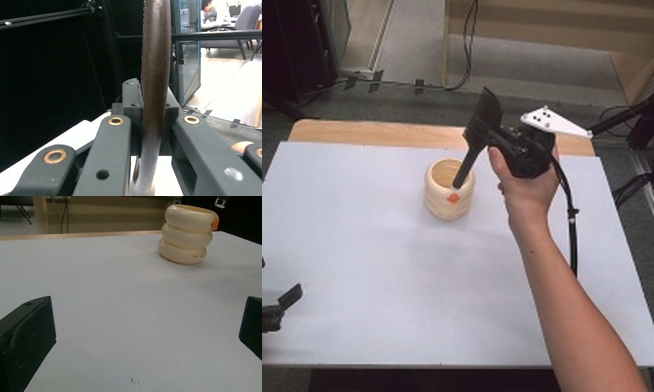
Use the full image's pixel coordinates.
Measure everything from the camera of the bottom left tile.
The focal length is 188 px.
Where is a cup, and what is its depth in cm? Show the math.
Location: (187, 237)
Opposite edges: (161, 229), (211, 240)
Size in the image = √((211 − 161)² + (240 − 229)²) = 51 px
Actual size ≈ 9.8 cm
Distance from the camera = focal length × actual size ÷ size in the image = 188 × 9.8 ÷ 51 = 36.1 cm
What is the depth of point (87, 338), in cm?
18.6
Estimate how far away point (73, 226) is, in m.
1.516
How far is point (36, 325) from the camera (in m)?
0.074
